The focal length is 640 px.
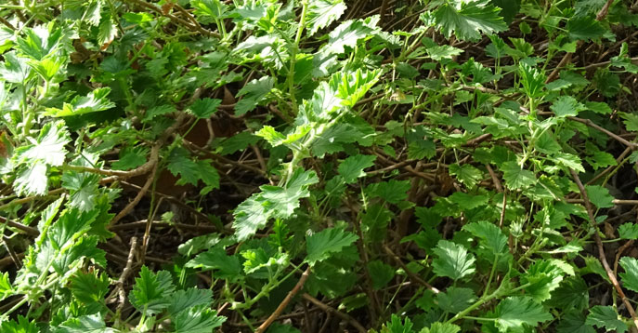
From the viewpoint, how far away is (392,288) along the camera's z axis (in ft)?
5.95

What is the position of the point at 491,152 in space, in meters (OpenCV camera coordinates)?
(0.46, -0.04, 1.72)

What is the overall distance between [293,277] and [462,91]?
0.79m

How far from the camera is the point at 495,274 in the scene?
5.29 ft

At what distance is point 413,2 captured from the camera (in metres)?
2.39

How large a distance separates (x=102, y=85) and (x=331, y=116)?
81 centimetres

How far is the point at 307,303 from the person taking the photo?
5.78ft

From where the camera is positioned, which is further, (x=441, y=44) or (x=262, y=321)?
(x=441, y=44)

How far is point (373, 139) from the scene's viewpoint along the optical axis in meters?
1.70

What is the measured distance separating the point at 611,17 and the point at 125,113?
1748 mm

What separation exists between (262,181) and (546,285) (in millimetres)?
1155

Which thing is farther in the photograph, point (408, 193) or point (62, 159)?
point (408, 193)

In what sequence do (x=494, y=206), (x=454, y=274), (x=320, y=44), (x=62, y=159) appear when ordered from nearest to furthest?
1. (x=62, y=159)
2. (x=454, y=274)
3. (x=494, y=206)
4. (x=320, y=44)

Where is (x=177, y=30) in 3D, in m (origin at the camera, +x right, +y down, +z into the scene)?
(-0.47, -0.45, 2.11)

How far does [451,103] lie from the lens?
2.06 meters

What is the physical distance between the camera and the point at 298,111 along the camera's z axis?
1.49 m

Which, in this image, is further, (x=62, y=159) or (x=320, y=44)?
(x=320, y=44)

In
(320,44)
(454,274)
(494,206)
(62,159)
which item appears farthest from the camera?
(320,44)

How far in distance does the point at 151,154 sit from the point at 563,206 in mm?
1085

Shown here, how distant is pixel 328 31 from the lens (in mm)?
2264

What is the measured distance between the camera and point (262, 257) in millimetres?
1261

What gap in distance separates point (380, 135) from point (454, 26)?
42cm

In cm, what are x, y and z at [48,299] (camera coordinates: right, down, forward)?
(-63, 31, 147)
